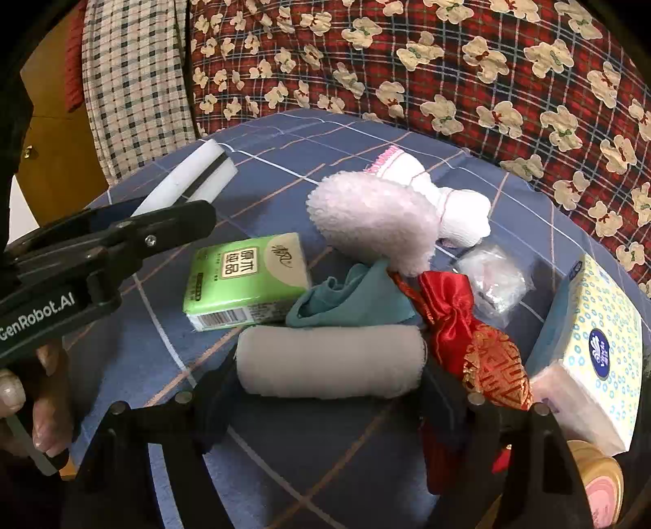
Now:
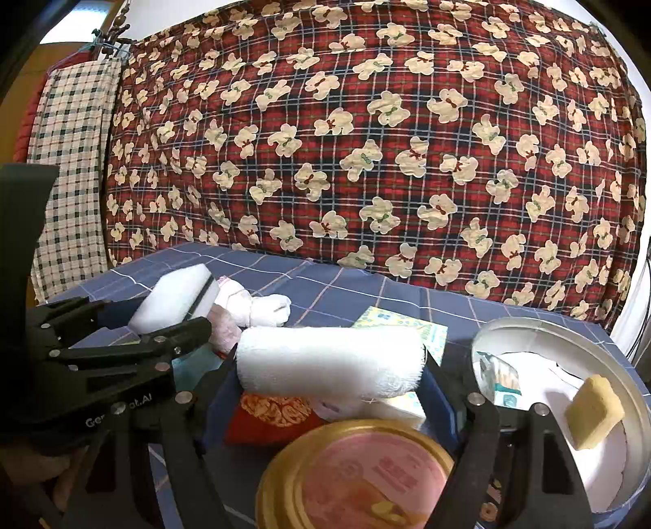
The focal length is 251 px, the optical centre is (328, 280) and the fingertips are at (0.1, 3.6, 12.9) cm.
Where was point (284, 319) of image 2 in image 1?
[486, 233]
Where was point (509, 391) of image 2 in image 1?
out of view
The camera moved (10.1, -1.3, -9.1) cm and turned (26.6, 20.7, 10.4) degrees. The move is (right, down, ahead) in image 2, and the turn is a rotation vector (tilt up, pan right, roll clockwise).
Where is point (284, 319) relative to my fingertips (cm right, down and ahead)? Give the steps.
Same point in image 1: (486, 233)
Lens distortion: too large to triangulate
Estimated depth ~ 27.4 cm
Right of the camera ~ -4.9 cm
Down from the camera ~ 4.4 cm
From the fingertips = (right, down, depth) - fingertips = (-4.9, 4.4, 27.4) - (0.1, 3.6, 12.9) = (-5.0, 0.8, 14.5) cm
Between the fingers? no
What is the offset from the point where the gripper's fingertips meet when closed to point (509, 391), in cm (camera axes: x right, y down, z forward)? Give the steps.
Same point in image 1: out of view, so can't triangulate
Estimated depth ~ 15.3 cm
Right of the camera ~ 15.1 cm
Down from the camera ~ 9.3 cm
From the fingertips = (right, down, depth) - fingertips = (15.1, 9.3, 15.3) - (0.1, 3.6, 12.9) = (15.0, 5.7, 2.4) cm
Between the fingers? no
